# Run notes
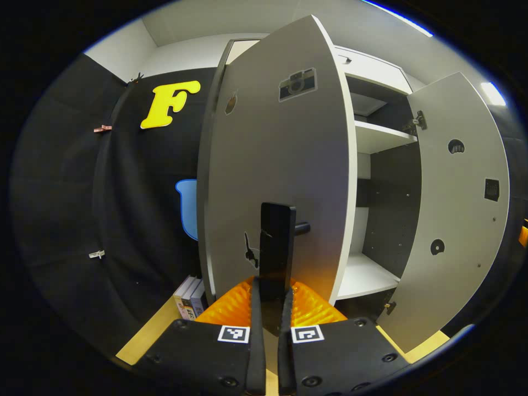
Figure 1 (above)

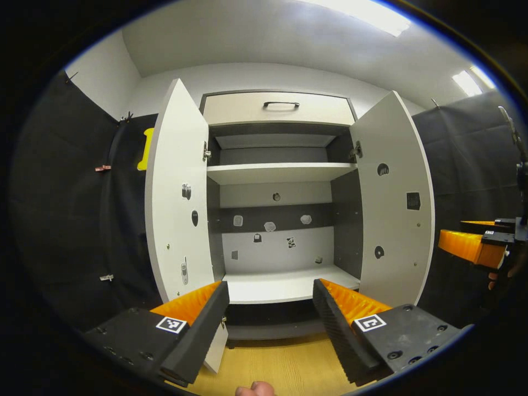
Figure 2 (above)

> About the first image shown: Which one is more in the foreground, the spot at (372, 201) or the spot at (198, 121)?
the spot at (372, 201)
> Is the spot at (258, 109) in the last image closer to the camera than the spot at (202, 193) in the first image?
no
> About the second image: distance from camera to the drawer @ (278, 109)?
51.4 centimetres
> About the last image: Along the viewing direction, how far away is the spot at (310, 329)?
45.8 centimetres
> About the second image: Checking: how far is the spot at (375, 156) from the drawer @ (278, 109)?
34.8 centimetres
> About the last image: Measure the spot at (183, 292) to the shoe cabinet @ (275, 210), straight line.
56.9 centimetres
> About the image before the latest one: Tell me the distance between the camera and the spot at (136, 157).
66.0 centimetres
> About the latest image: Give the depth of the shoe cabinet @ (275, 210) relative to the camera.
77.3 centimetres
